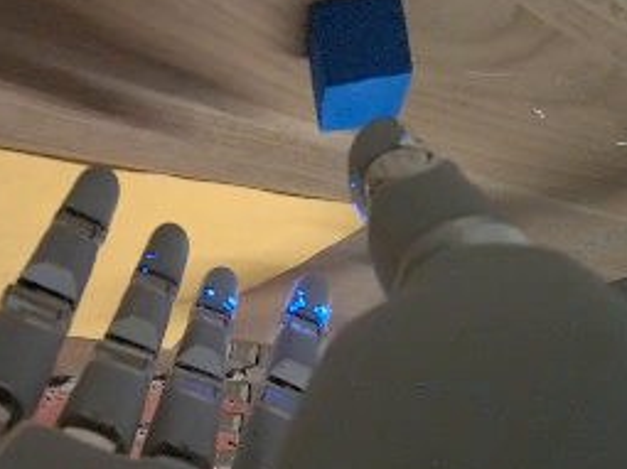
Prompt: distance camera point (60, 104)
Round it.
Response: 7 inches

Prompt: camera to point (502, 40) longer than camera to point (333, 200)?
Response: nope

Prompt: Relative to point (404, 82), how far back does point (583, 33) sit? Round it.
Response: 2 inches

